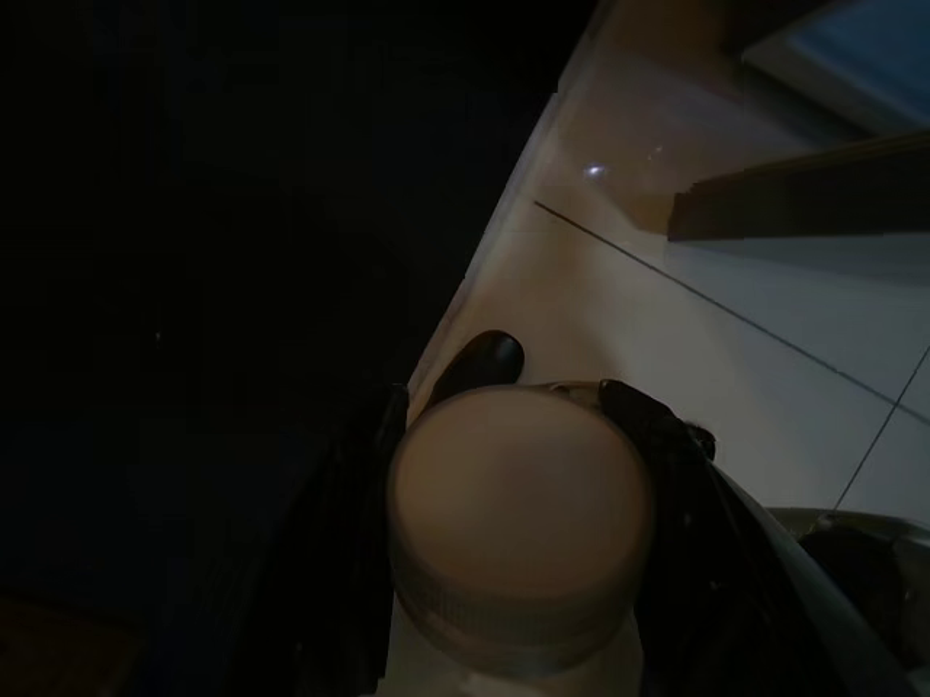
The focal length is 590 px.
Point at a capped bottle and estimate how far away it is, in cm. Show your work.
Pixel: (522, 524)
Endpoints: (390, 538), (648, 550)
Apparent span = sqrt((648 - 390)**2 + (550 - 538)**2) = 258 px
Real span ~ 3.3 cm
Distance from the camera = focal length * real span / apparent span = 590 * 3.3 / 258 = 7.5 cm
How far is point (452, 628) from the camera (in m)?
0.073
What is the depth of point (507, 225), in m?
0.658
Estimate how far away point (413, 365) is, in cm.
66.1
